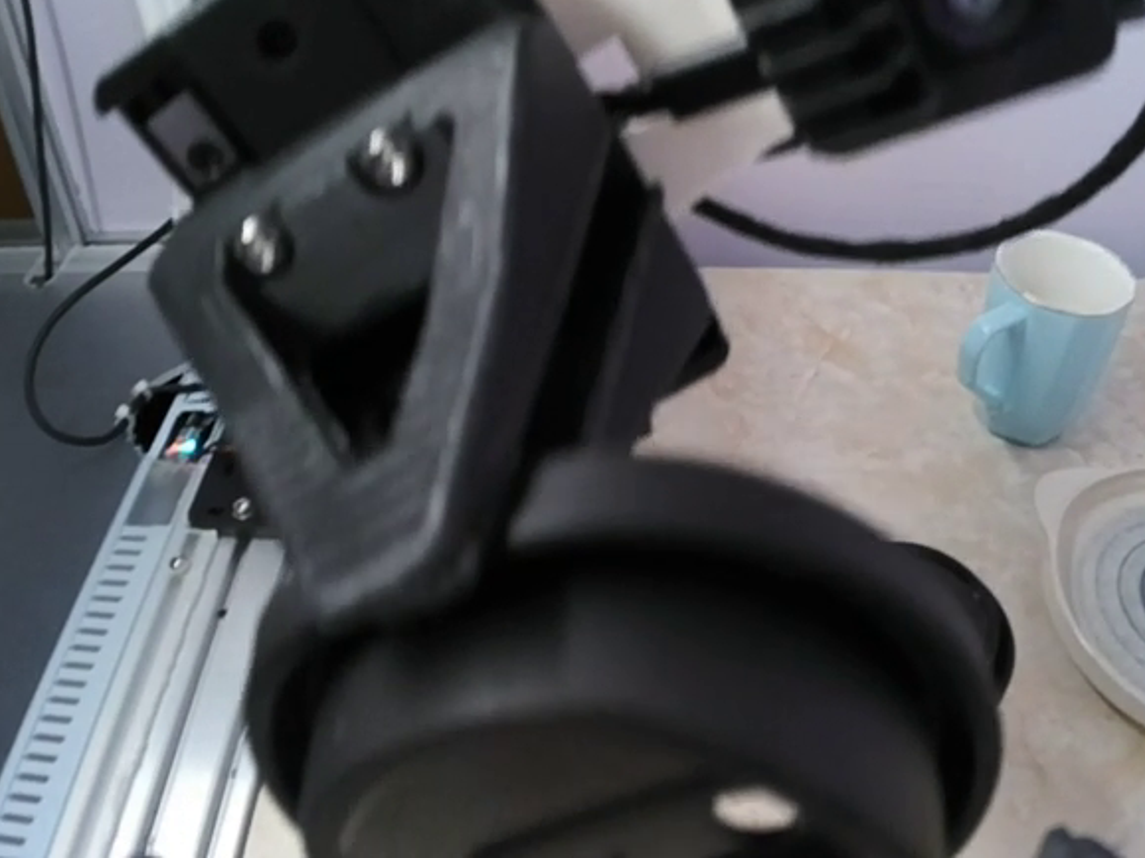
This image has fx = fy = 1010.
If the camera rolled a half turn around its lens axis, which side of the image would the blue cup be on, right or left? left
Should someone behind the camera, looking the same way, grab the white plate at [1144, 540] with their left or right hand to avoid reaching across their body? right
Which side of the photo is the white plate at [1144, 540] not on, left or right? left
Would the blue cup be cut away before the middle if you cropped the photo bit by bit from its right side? yes
